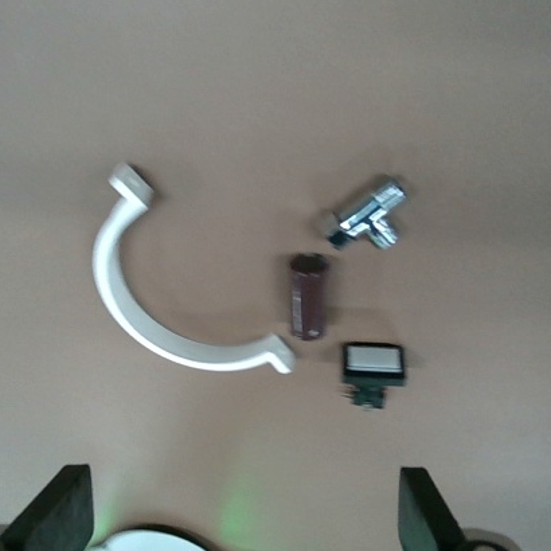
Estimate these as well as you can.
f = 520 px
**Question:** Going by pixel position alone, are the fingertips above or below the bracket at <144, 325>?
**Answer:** below

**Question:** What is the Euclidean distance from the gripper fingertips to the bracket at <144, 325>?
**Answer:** 0.280 m

